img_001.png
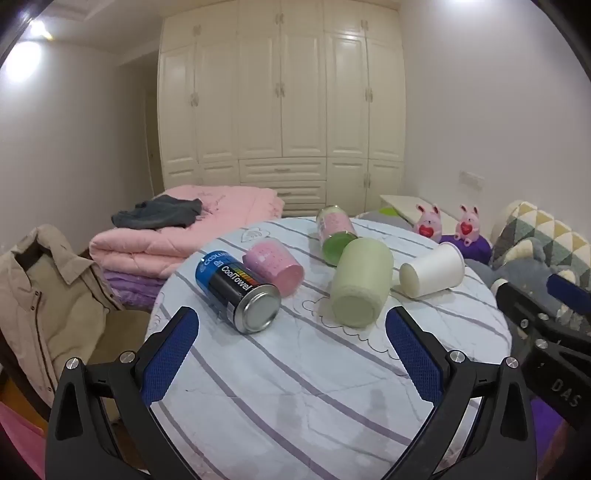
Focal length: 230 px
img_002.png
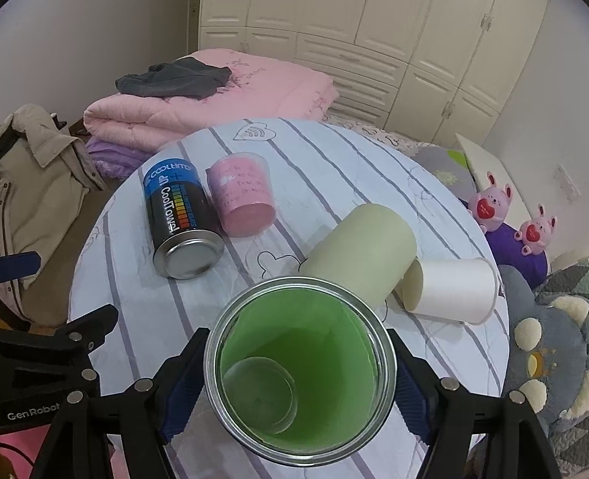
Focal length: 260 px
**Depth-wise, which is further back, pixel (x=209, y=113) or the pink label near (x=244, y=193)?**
pixel (x=209, y=113)

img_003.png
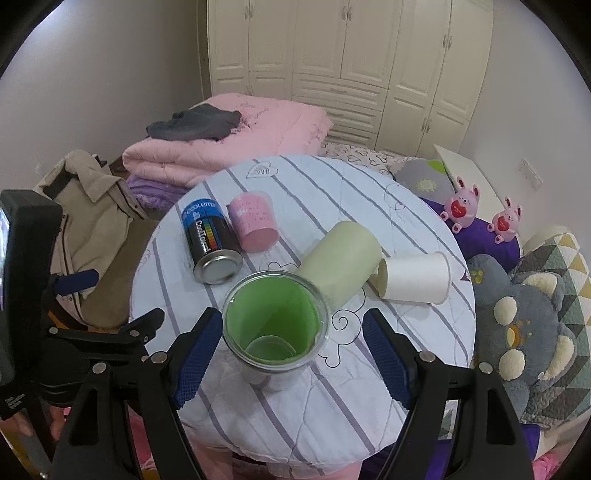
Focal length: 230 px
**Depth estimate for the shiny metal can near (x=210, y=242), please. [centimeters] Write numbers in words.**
twenty-five centimetres

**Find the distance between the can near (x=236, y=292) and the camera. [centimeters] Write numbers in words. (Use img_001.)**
twenty-three centimetres

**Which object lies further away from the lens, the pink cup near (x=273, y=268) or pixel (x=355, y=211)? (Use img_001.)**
pixel (x=355, y=211)

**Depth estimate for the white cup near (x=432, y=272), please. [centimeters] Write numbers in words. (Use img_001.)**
twenty-seven centimetres

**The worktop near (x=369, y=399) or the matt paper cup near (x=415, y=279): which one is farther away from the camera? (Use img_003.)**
the matt paper cup

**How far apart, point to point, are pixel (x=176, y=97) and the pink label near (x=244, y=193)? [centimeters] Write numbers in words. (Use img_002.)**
eighty-three centimetres

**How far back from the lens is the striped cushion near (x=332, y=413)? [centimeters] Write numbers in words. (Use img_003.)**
nineteen centimetres

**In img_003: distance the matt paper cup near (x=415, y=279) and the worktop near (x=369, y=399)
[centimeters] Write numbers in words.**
fifteen centimetres

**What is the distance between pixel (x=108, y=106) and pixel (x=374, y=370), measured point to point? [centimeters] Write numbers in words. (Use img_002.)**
one hundred nineteen centimetres

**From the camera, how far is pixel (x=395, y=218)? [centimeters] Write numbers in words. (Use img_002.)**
twenty-one centimetres

